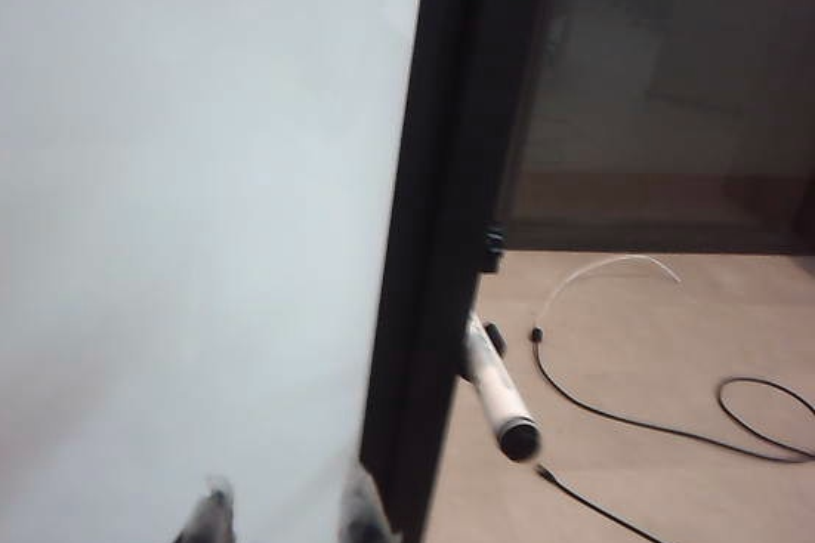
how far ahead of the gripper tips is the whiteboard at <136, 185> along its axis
6.1 inches
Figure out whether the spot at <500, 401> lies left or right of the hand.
right
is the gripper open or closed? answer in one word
open
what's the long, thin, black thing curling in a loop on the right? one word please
cable
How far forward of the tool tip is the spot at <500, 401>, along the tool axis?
4.8 inches
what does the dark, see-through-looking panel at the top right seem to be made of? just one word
glass
